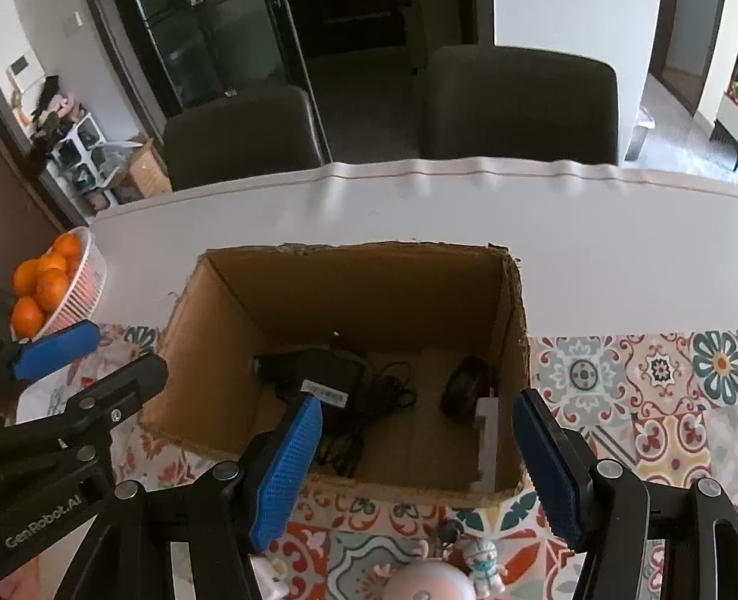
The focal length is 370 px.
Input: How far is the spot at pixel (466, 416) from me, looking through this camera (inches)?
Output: 11.7 in
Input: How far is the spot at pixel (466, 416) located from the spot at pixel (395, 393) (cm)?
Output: 6.5 cm
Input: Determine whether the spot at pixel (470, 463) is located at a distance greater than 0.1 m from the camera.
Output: yes
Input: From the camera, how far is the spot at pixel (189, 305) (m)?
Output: 0.257 m
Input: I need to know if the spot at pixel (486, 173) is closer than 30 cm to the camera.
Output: no
